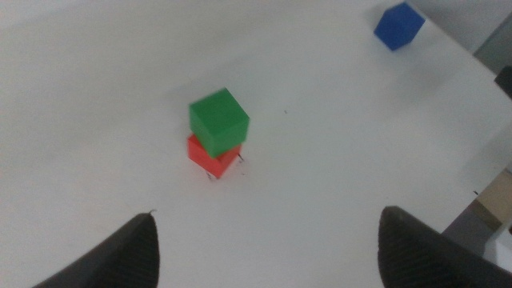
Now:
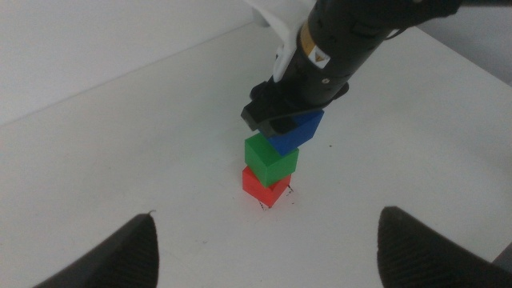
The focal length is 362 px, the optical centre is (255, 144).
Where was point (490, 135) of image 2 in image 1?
[444, 105]
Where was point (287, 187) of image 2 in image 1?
[237, 156]
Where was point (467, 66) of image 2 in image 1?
[428, 31]
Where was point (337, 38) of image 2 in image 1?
moved
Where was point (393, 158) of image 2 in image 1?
[348, 127]
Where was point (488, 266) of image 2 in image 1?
on the gripper
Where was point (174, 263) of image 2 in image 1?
hidden
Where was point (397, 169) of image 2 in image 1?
[351, 138]
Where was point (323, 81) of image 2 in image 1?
moved
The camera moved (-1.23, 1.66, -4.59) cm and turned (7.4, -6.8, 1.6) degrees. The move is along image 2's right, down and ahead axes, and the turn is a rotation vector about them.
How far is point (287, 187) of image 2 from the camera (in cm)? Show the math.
In image 1: (237, 156)
Lens distortion: small
Corrected for the turn = (237, 156) rotated by (-7.4, 6.8, -1.6) degrees = (281, 203)
Disparity in y = 203 - 187 = 16 px
Pixels from centre = 203 - 144 = 59 px
Depth = (focal length * move down - pixels from centre * move ahead) / disparity = (362 * 1.66 - 59 * (-4.59)) / 16 = (600.92 - (-270.81)) / 16 = 871.73 / 16 = 54.5 cm
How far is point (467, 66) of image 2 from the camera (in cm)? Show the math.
In image 1: (428, 31)
Lens distortion: small
Corrected for the turn = (428, 31) rotated by (-7.4, 6.8, -1.6) degrees = (474, 70)
Disparity in x = 474 - 467 = 7 px, too small to triangulate
Depth ~ 70.8 cm
